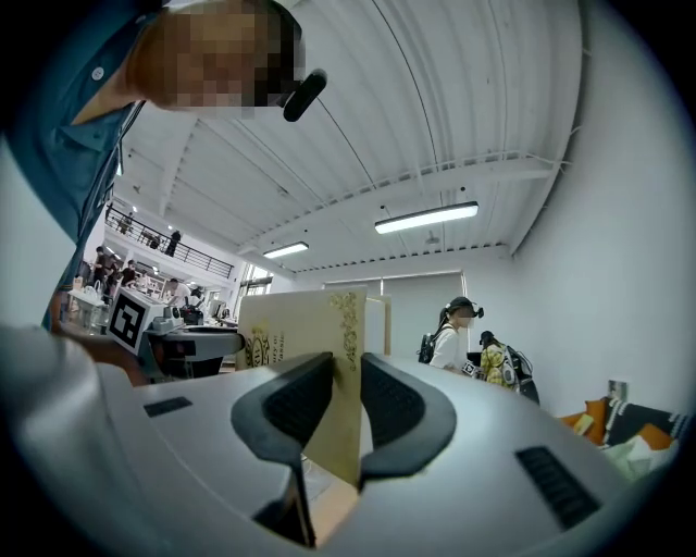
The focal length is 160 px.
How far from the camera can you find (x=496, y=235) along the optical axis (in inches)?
88.19

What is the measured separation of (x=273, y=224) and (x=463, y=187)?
9.567 ft

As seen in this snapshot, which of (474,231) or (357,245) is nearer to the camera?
(474,231)

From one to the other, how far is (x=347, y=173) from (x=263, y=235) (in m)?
2.162

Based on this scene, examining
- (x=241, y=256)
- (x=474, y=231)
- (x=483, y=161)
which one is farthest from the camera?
(x=241, y=256)

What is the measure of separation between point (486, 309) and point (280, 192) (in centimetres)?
389.6

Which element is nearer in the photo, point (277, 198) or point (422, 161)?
point (422, 161)

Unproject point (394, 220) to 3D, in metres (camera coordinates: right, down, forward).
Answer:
(0.511, -0.651, 1.795)

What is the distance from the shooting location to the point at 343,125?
3.731ft

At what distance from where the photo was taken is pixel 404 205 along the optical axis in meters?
2.008

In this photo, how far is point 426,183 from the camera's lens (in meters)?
1.496

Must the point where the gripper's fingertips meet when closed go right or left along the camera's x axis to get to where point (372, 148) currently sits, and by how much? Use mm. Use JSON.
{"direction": "right", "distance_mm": 225}

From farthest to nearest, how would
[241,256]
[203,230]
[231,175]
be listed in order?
[241,256] → [203,230] → [231,175]

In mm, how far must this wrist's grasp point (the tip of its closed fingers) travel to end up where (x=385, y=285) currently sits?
3762

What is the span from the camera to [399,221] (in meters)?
1.772

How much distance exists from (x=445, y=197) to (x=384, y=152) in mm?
965

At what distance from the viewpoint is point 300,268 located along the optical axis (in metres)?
4.703

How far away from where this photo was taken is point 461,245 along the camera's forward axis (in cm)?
272.8

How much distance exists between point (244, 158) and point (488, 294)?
168.54 inches

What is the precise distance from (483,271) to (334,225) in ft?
9.591

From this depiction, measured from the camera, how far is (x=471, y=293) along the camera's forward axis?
2.720m

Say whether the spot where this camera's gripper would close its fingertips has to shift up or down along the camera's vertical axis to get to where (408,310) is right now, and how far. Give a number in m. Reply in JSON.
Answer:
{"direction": "down", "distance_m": 0.662}

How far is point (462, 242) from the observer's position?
103.02 inches

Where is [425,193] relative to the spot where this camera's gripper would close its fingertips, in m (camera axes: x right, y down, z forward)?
(0.809, -0.939, 1.428)

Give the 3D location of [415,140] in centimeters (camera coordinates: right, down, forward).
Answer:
(60.4, -124.2, 118.5)

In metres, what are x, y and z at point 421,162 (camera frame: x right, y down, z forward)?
(0.728, -1.162, 1.394)
